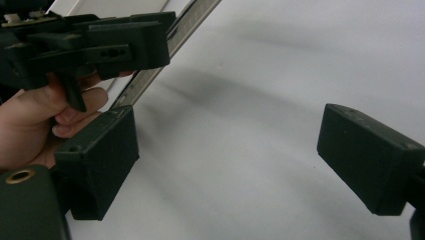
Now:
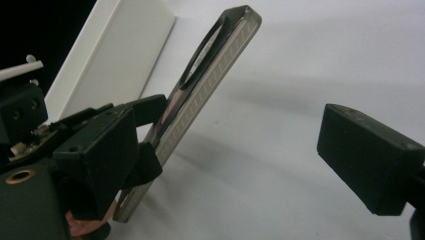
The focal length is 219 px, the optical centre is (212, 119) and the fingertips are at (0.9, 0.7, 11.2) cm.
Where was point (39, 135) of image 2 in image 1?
[37, 17]
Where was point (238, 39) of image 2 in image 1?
out of view
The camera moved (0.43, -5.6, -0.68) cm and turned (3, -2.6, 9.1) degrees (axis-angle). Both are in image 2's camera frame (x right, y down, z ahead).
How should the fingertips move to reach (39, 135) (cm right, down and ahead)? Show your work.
Match in image 1: (37, 17)
Lens distortion: small
Corrected for the turn = (37, 17) rotated by (-3, 2.6, -9.1) degrees = (44, 60)
Parallax in y = 60 − 135 = -75 px
Pixels from centre = 60 − 119 = -59 px
Depth = (focal length × move down − pixels from centre × move ahead) / parallax = (219 × (-5.6) − (-59) × (-0.68)) / (-75) = (-1226.4 − 40.12) / (-75) = -1266.52 / (-75) = 16.9 cm
Right of the camera ≈ -13.5 cm
Down from the camera ≈ 1.2 cm
From the fingertips = (right, down, depth) − fingertips = (-13.5, 1.2, 16.9) − (0.9, 0.7, 11.2) = (-14.4, 0.5, 5.7) cm
If I closed now, would that point be between the fingertips? no
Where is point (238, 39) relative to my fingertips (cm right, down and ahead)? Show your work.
Match in image 1: out of view, so can't triangulate
Depth ≈ 13.1 cm
Right of the camera = (x − centre x) × depth / focal length = (238 − 212) × 13.1 / 219 = 1.6 cm
Down from the camera = (y − centre y) × depth / focal length = (39 − 119) × 13.1 / 219 = -4.8 cm
From the fingertips = (right, down, depth) − fingertips = (1.6, -4.8, 13.1) − (0.9, 0.7, 11.2) = (0.7, -5.5, 1.9) cm
If I closed now, would that point be between the fingertips? no
